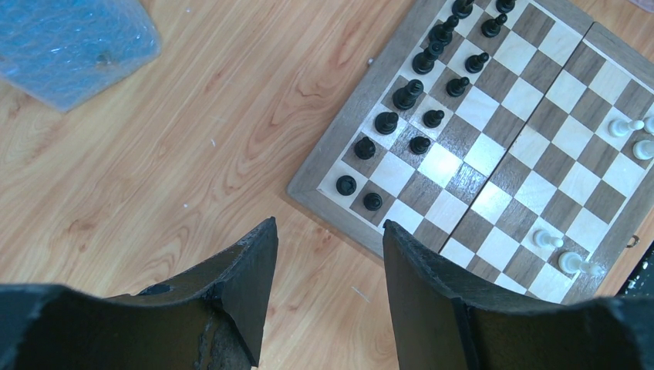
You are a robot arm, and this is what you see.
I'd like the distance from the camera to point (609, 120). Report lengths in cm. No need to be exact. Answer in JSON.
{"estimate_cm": 30}

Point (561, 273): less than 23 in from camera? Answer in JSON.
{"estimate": true}

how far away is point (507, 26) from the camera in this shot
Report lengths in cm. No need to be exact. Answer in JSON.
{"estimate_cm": 30}

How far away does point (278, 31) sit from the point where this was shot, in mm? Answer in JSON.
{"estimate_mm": 313}

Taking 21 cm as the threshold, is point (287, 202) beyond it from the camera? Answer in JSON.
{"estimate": true}

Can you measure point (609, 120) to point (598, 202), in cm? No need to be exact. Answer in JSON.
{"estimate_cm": 8}

